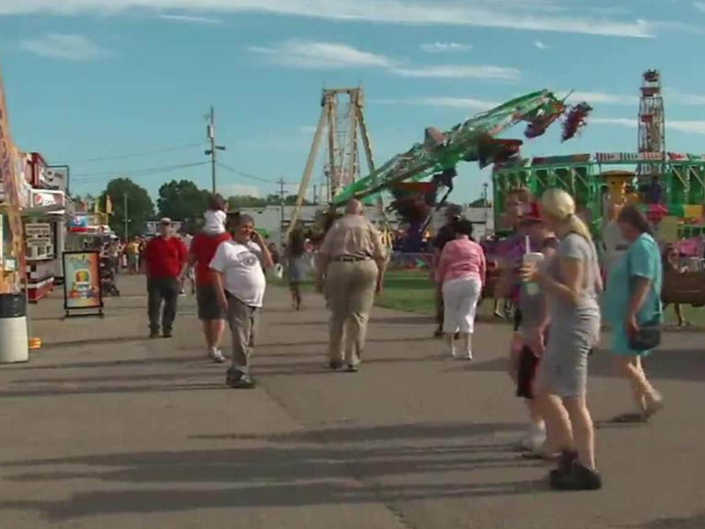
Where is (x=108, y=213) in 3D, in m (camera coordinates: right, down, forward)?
(-10.64, -2.22, 50.88)

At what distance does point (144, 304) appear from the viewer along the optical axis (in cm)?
2481

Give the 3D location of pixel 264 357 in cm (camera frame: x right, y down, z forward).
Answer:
(-102, 108, 1351)

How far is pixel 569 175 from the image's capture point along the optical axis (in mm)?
37918

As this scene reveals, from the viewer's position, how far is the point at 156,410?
9753 millimetres

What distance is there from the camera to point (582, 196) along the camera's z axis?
3410 cm

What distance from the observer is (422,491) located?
6768 millimetres

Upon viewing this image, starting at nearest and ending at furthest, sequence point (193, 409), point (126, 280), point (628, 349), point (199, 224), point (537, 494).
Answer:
point (537, 494), point (628, 349), point (193, 409), point (199, 224), point (126, 280)

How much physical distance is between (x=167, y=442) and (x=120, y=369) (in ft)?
14.8

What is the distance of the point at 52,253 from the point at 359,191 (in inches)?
680

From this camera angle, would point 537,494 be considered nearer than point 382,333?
Yes

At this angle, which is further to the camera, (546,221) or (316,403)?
(316,403)

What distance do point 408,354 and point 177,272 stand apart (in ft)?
13.6

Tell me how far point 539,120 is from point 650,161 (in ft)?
17.7

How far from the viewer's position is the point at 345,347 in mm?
11903

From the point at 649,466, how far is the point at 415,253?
3394 centimetres

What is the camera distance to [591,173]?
3687 cm

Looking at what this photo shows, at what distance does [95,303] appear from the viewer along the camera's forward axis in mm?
20296

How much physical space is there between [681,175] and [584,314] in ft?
108

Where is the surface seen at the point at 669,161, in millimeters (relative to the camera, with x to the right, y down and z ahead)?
(10420, -3383, 37834)

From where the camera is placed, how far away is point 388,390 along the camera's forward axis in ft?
34.5

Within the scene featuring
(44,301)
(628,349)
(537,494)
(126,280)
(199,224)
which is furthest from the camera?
(126,280)
